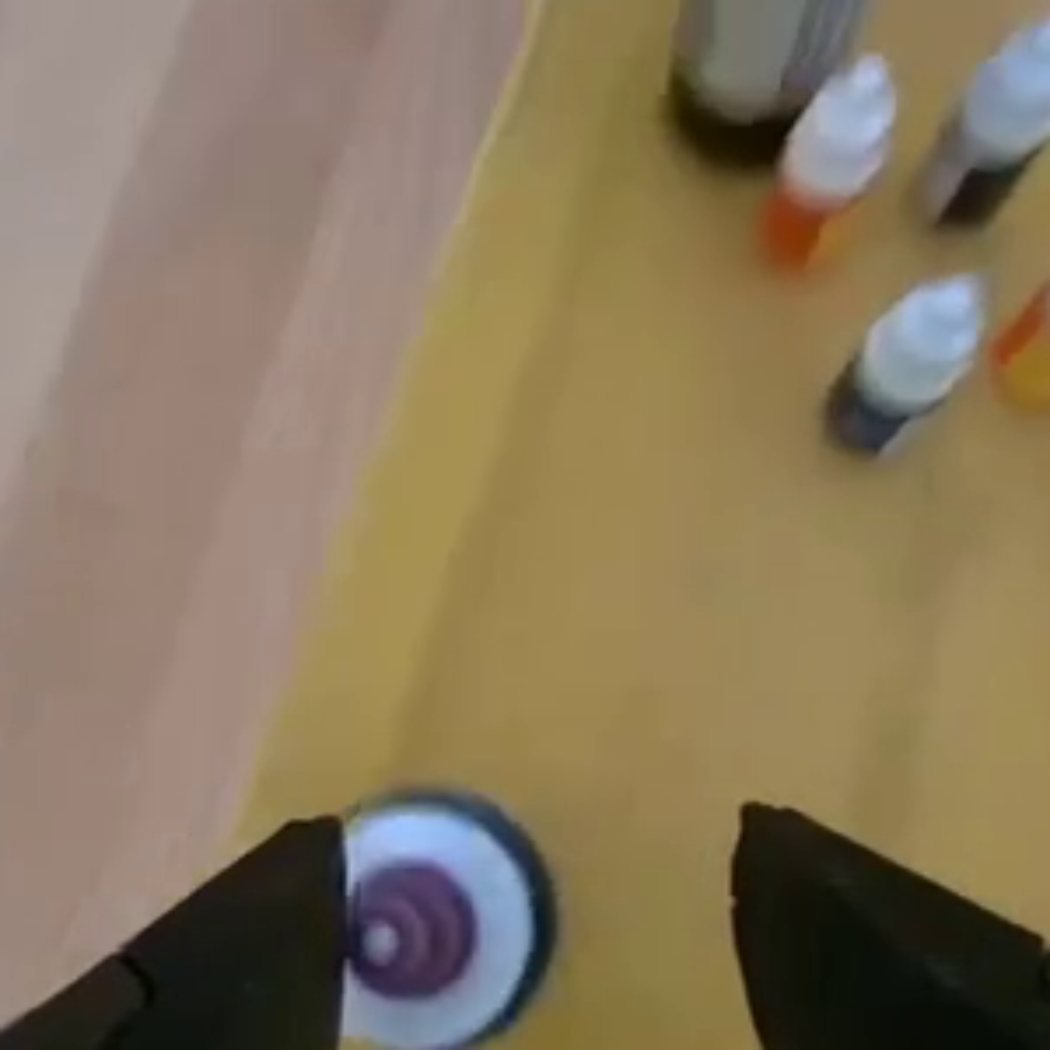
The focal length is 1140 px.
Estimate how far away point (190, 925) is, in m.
0.080
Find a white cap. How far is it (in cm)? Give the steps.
Location: (841, 138)
Edges: (806, 111), (888, 151)
Size in pixels = √((888 - 806)² + (151 - 111)²) = 91 px
Real size ≈ 1.7 cm
Depth = focal length × real size / size in pixels = 1140 × 1.7 / 91 = 21.3 cm
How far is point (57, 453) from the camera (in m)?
0.251
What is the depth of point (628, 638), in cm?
23.2
